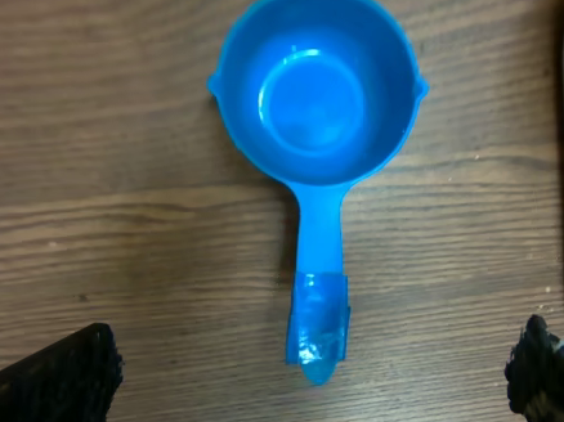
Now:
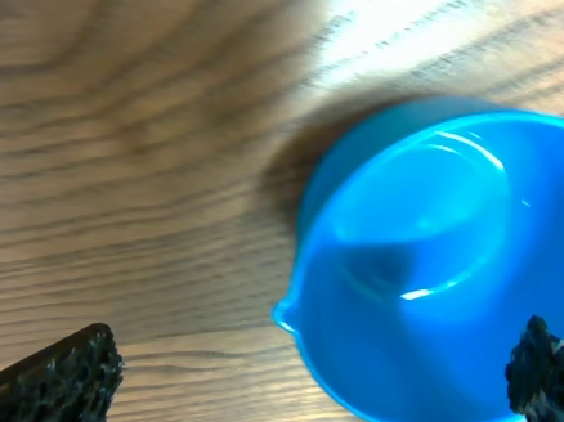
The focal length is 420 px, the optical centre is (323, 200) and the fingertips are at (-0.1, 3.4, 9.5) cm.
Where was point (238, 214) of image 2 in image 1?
[201, 99]
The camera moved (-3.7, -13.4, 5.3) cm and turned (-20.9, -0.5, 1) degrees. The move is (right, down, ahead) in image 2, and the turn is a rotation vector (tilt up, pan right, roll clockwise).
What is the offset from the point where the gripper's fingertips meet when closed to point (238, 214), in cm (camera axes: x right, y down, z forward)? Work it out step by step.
Same point in image 1: (201, 99)
Lens distortion: small
Corrected for the turn = (201, 99) rotated by (20.9, 0.5, -1) degrees = (180, -84)
Parallax in y = -84 - 214 = -298 px
Pixels from centre = -84 - 200 = -284 px
Depth = (focal length * move down - pixels from centre * move ahead) / parallax = (420 * (-13.4) - (-284) * 5.3) / (-298) = (-5628 - (-1505.2)) / (-298) = -4122.8 / (-298) = 13.8 cm
Right of the camera = (x - centre x) * depth / focal length = (238 - 323) * 13.8 / 420 = -2.8 cm
Down from the camera = (y - centre y) * depth / focal length = (214 - 200) * 13.8 / 420 = 0.5 cm
Offset = (right, down, depth) - fingertips = (-2.8, 0.5, 13.8) - (-0.1, 3.4, 9.5) = (-2.7, -2.9, 4.3) cm
Between the fingers? no
